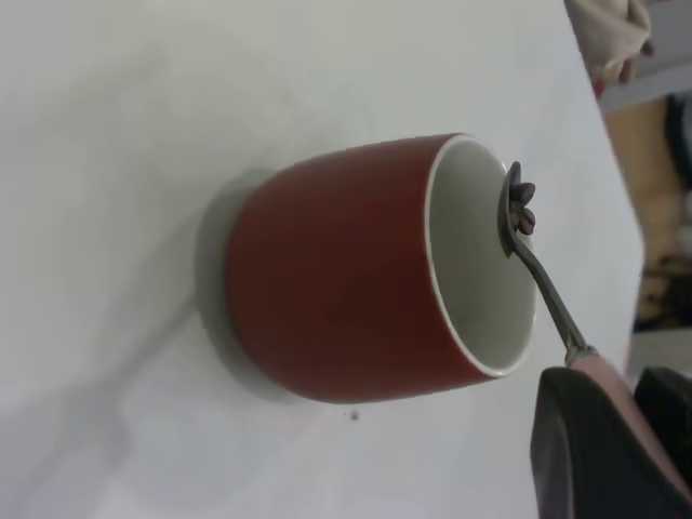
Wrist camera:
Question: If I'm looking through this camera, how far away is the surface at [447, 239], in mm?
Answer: Roughly 253 mm

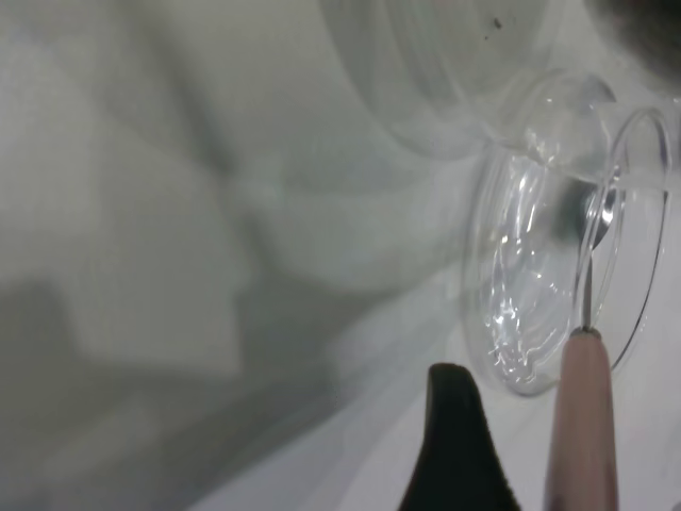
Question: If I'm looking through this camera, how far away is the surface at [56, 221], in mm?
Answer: Roughly 92 mm

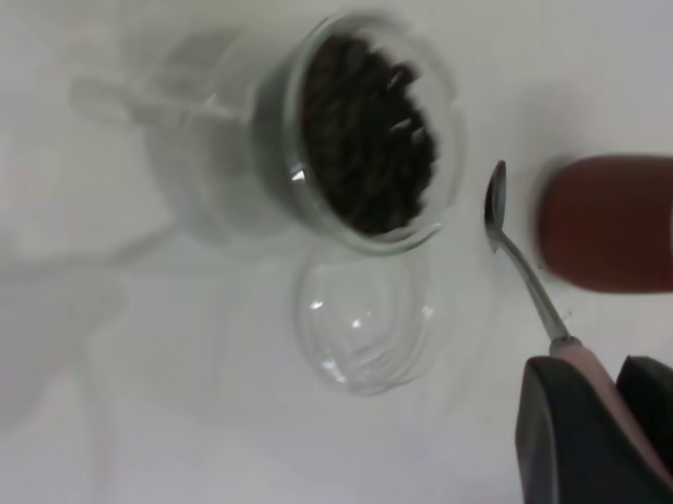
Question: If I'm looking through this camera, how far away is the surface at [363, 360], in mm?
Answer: Roughly 346 mm

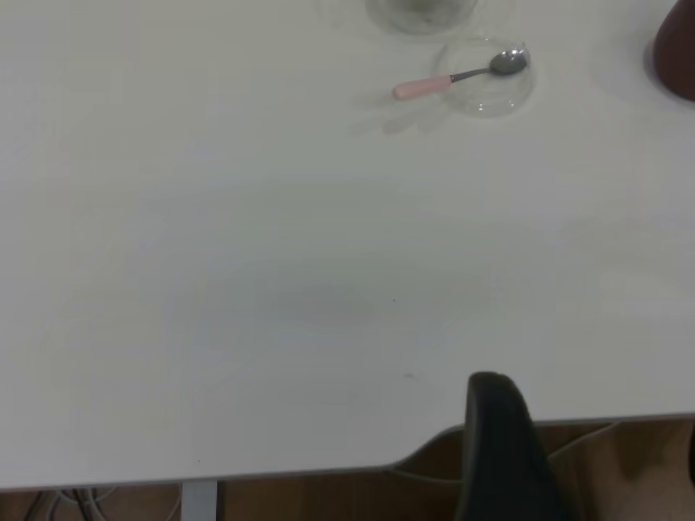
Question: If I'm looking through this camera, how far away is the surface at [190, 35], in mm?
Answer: Roughly 607 mm

